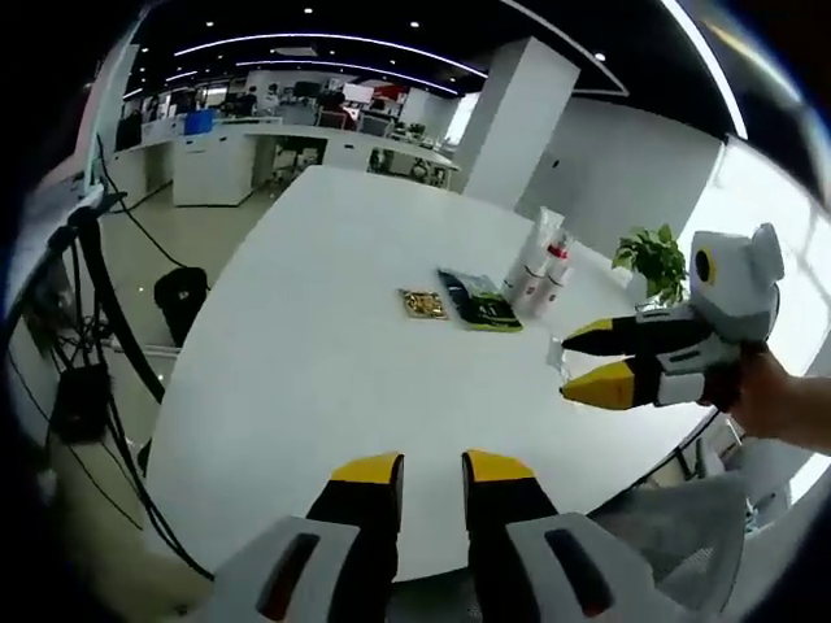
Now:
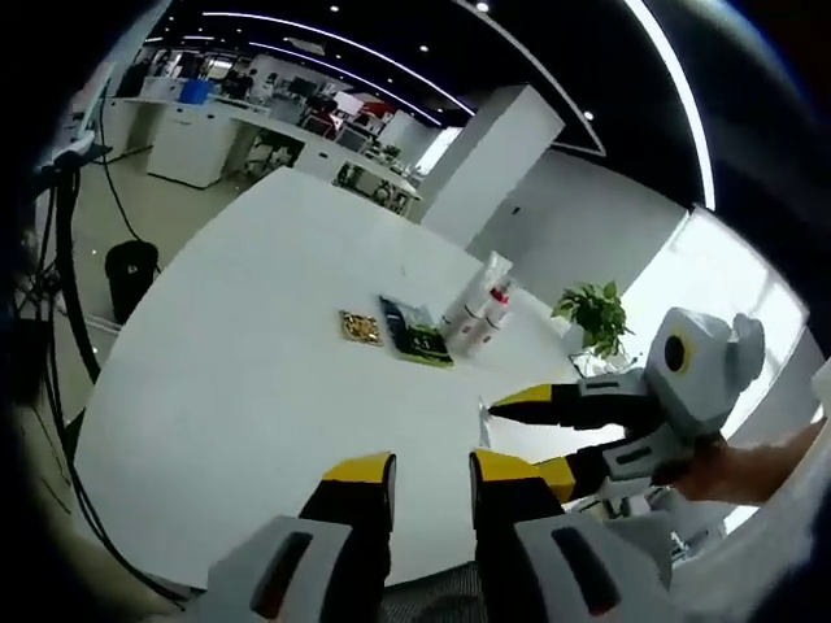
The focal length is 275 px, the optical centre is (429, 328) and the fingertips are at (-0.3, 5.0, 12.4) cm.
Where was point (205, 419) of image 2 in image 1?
[275, 421]
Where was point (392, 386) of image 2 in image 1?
[463, 358]
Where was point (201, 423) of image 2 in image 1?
[271, 425]
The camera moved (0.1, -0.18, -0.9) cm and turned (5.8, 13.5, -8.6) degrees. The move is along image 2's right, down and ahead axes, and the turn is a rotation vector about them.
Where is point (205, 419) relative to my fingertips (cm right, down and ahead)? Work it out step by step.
Match in image 1: (275, 421)
Lens distortion: too large to triangulate
Depth ≈ 16.5 cm
Right of the camera ≈ -18.9 cm
Down from the camera ≈ 7.7 cm
From the fingertips = (right, down, depth) - fingertips = (-18.9, 7.7, 16.5) - (-0.3, 5.0, 12.4) = (-18.6, 2.7, 4.1) cm
If I closed now, would that point be between the fingertips? no
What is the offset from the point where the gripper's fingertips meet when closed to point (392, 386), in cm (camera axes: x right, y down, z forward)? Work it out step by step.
Match in image 1: (463, 358)
Lens distortion: small
With the camera's turn undone = (463, 358) rotated by (-5.8, -13.5, 8.6) degrees = (391, 387)
Parallax in x = 391 - 392 = -1 px, too small to triangulate
Depth ≈ 34.6 cm
Right of the camera = (x - centre x) * depth / focal length = (392 - 429) * 34.6 / 275 = -4.7 cm
Down from the camera = (y - centre y) * depth / focal length = (386 - 328) * 34.6 / 275 = 7.3 cm
From the fingertips = (right, down, depth) - fingertips = (-4.7, 7.3, 34.6) - (-0.3, 5.0, 12.4) = (-4.4, 2.3, 22.2) cm
If I closed now, would that point be between the fingertips? no
